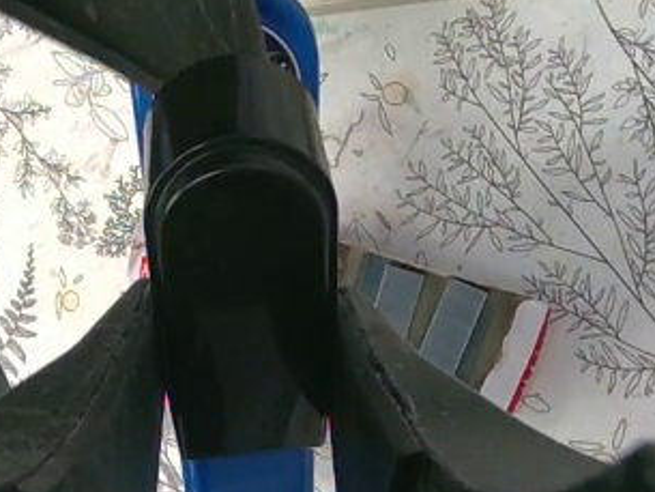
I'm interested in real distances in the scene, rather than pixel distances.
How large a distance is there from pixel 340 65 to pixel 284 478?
0.558ft

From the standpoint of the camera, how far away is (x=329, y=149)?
28.6cm

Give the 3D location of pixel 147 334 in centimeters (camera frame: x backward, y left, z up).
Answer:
(-11.7, 2.5, -1.2)

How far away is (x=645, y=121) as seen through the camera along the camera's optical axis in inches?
10.32

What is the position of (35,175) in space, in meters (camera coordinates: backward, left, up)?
(-0.316, 0.113, 0.027)

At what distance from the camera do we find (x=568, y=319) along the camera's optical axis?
0.263 metres

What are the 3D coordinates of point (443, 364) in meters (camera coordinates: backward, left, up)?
(-0.262, -0.035, -0.036)

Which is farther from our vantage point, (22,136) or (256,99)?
(22,136)

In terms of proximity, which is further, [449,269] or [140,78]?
[449,269]

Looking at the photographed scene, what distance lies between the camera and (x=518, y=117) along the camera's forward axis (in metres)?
0.272

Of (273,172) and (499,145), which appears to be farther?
(499,145)

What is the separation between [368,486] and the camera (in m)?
0.079

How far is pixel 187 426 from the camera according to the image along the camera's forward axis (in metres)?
0.134

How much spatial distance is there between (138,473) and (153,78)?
0.262 feet

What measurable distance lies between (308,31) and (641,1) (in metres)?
0.154

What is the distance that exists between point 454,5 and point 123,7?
6.43 inches

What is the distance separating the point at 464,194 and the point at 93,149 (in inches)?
5.44

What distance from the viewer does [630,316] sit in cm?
25.9

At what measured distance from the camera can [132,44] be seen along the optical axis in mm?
144

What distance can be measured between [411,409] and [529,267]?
0.608 ft

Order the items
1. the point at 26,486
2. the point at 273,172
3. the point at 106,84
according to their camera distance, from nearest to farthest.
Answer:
1. the point at 26,486
2. the point at 273,172
3. the point at 106,84

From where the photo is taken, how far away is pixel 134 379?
9.7 cm

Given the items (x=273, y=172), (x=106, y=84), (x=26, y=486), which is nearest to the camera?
(x=26, y=486)
